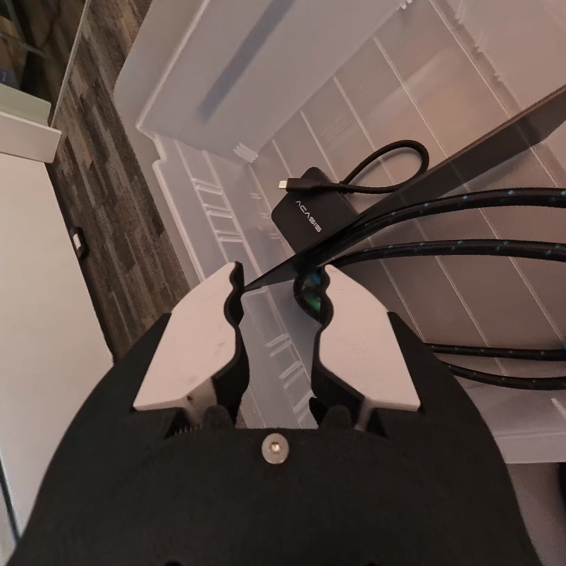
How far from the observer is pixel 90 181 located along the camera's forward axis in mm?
2019

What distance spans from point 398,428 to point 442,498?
1.4cm

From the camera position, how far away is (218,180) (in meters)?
0.206

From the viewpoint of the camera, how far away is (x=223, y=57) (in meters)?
0.161

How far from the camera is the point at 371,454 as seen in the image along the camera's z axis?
0.160 feet

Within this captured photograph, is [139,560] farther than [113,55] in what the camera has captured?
No

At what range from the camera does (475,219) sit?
156 mm

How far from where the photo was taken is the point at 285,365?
175 mm

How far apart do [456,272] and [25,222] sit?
3058mm

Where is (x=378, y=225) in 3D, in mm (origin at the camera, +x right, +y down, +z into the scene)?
(50, -30, 123)

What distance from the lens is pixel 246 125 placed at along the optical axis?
0.708ft

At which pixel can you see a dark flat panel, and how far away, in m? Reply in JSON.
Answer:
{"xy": [460, 155], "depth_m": 0.097}

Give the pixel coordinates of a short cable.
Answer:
(368,190)

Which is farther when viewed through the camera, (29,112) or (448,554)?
(29,112)

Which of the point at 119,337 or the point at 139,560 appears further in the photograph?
the point at 119,337

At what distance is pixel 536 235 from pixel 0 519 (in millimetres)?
2618

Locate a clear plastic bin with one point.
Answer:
(214, 189)

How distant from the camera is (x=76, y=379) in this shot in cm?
185.8

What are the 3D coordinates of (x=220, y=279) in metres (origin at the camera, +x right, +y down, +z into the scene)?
(-0.029, -0.001, 0.111)

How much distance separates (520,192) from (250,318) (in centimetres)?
15.1

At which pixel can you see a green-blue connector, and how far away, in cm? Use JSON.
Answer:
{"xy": [311, 294], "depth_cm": 17.8}
